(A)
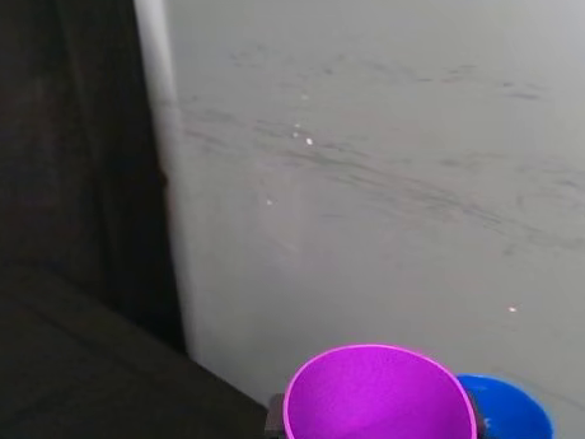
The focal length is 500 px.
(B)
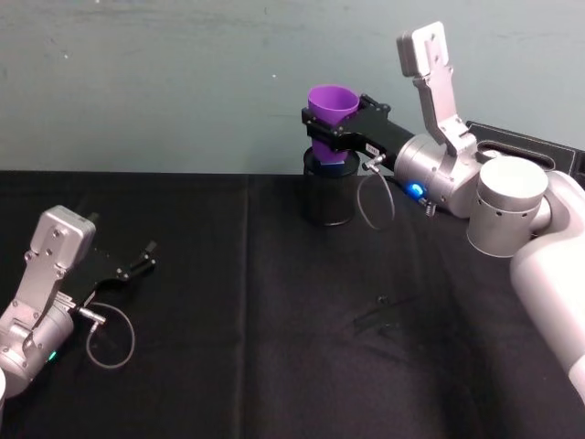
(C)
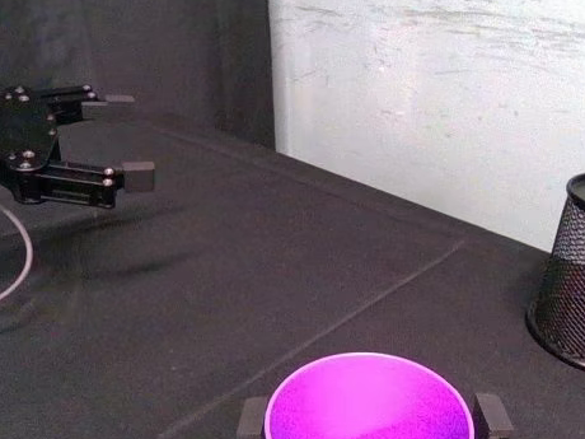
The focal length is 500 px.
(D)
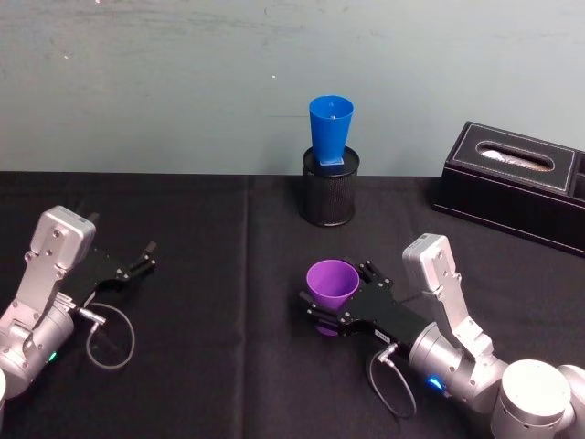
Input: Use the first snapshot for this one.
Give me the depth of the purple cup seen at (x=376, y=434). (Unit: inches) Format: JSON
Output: {"estimate_in": 6.4}
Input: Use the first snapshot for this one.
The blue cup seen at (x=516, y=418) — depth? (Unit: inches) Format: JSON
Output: {"estimate_in": 9.4}
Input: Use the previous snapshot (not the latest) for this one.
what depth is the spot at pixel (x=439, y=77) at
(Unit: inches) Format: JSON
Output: {"estimate_in": 29.3}
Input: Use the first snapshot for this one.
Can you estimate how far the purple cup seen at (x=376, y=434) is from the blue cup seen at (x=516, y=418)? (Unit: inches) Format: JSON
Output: {"estimate_in": 4.7}
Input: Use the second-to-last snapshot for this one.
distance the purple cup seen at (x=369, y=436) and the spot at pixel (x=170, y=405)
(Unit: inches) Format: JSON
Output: {"estimate_in": 5.3}
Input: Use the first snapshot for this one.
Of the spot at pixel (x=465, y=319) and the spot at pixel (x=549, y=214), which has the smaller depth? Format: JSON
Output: {"estimate": "spot at pixel (x=549, y=214)"}
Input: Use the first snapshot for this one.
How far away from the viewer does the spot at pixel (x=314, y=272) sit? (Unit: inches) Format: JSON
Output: {"estimate_in": 30.3}
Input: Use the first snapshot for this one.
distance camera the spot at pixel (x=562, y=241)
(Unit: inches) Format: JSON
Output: {"estimate_in": 19.2}
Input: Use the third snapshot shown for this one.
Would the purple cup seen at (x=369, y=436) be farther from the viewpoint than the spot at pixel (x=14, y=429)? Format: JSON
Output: {"estimate": false}
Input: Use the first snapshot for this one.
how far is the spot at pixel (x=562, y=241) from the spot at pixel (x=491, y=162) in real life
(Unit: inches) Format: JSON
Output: {"estimate_in": 4.3}
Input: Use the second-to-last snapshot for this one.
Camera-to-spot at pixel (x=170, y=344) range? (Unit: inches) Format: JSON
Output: {"estimate_in": 12.1}
